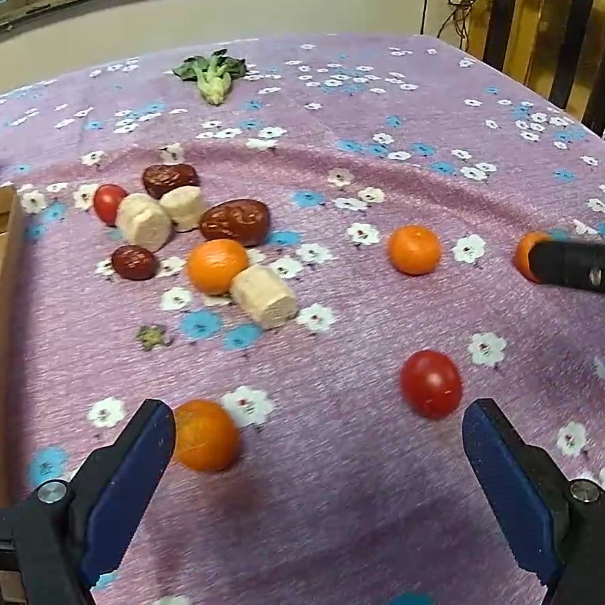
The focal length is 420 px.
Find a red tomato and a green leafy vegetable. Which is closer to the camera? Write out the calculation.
Red tomato: pixel (428, 376), depth ≈ 18.7 cm
Green leafy vegetable: pixel (215, 70), depth ≈ 48.3 cm
Depths: 18.7 < 48.3
Answer: red tomato
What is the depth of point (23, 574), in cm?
4.7
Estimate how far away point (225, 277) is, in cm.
22.9
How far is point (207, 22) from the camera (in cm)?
112.6
